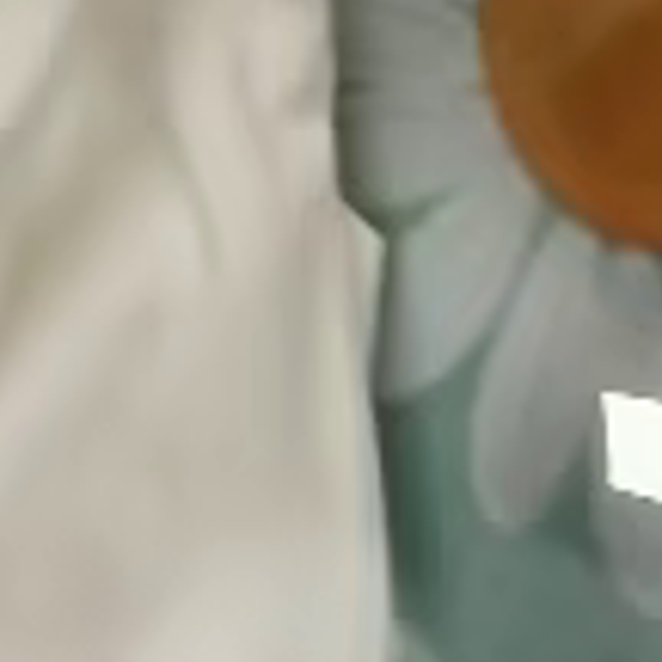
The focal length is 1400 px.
**Estimate the camera's range to the spot at (628, 193).**
Along the camera's viewing axis, the spot at (628, 193) is 14.3 centimeters out.

**What is the distance between the camera and the spot at (389, 383)?**
The camera depth at the spot at (389, 383) is 18.3 centimeters.

**Distance of the spot at (646, 248) relative to the spot at (389, 383)?**
Measured point to point, the spot at (389, 383) and the spot at (646, 248) are 4.8 centimeters apart.

**If you measured from the camera, would the spot at (450, 272) or the spot at (646, 248) be closer?**
Of the spot at (450, 272) and the spot at (646, 248), the lower depth value goes to the spot at (646, 248).

